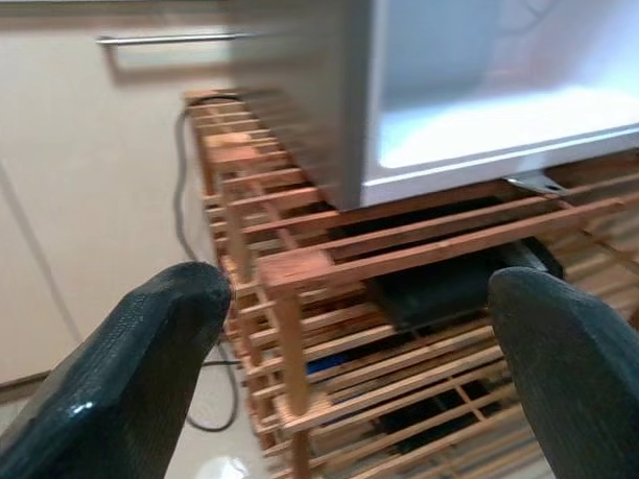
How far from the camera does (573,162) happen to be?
47.7cm

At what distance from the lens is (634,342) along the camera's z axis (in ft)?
0.21

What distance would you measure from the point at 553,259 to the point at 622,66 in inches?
9.82

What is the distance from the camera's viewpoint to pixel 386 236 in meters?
0.36

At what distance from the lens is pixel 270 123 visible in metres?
0.52

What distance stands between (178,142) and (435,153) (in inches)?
18.97

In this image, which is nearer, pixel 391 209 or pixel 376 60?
pixel 376 60

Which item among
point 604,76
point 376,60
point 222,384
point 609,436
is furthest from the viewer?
point 222,384

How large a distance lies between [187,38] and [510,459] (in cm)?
95.6

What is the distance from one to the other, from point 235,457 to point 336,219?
0.68 meters

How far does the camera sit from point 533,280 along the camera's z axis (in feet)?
0.28

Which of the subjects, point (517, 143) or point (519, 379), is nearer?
point (519, 379)

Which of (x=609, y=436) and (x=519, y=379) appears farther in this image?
(x=519, y=379)

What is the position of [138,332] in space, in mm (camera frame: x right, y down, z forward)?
(-28, 15, 66)

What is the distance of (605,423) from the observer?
6.3 cm

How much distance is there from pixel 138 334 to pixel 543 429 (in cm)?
7.4

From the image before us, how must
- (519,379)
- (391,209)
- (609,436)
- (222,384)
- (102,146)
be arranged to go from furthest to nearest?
(222,384) → (102,146) → (391,209) → (519,379) → (609,436)

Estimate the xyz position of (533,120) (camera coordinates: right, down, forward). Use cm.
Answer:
(24.0, -13.3, 47.7)

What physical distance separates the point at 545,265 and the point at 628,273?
0.17 metres

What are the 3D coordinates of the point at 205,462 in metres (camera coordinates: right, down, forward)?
(-0.229, 0.448, 0.843)

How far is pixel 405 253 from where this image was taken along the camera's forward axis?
1.186 feet

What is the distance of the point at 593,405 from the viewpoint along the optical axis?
0.07 meters

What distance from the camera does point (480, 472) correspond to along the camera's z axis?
2.691ft
